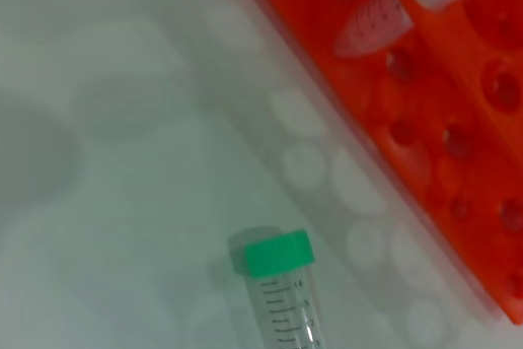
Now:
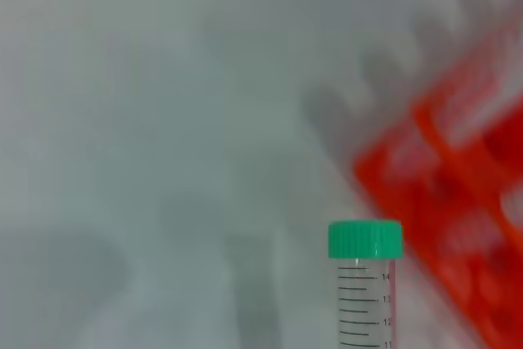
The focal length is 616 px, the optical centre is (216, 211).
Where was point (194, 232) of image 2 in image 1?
[37, 25]
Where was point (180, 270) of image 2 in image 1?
[22, 73]
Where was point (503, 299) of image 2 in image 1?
[403, 109]
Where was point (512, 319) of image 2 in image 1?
[411, 130]
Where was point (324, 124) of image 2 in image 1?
out of view
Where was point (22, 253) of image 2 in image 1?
out of view
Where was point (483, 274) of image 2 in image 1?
[384, 81]
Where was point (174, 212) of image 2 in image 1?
out of view
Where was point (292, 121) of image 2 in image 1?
out of view
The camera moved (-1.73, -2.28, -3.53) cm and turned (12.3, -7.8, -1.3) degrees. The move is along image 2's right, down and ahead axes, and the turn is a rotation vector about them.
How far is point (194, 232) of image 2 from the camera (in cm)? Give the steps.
Match in image 1: (37, 25)
Lens distortion: small
Corrected for the turn = (37, 25) rotated by (-12.3, 7.8, 1.3) degrees = (133, 163)
Parallax in y = 163 - 232 = -69 px
Pixels from centre = 163 - 211 = -48 px
Depth = (focal length * move down - pixels from centre * move ahead) / parallax = (616 * (-2.28) - (-48) * (-3.53)) / (-69) = (-1404.48 - 169.44) / (-69) = -1573.92 / (-69) = 22.8 cm
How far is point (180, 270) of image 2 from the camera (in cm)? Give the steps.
Match in image 1: (22, 73)
Lens distortion: small
Corrected for the turn = (22, 73) rotated by (-12.3, 7.8, 1.3) degrees = (116, 207)
Parallax in x = 116 - 180 = -64 px
Pixels from centre = 116 - 216 = -100 px
Depth = (focal length * move right - pixels from centre * move ahead) / parallax = (616 * (-1.73) - (-100) * (-3.53)) / (-64) = (-1065.68 - 353) / (-64) = -1418.68 / (-64) = 22.2 cm
